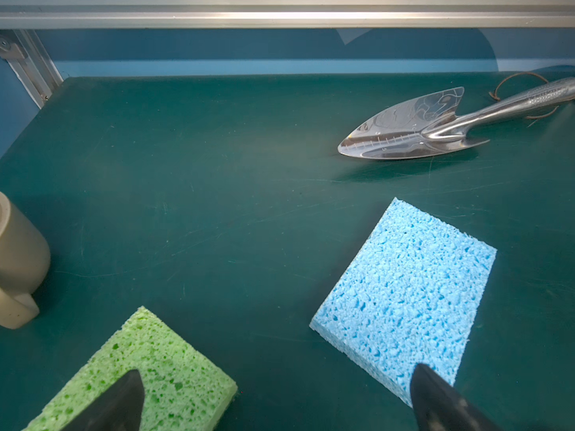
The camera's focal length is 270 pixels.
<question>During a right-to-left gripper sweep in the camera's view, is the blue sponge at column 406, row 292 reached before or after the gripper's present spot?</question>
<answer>before</answer>
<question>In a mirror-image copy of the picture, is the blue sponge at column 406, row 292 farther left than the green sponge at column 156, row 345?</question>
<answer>yes</answer>
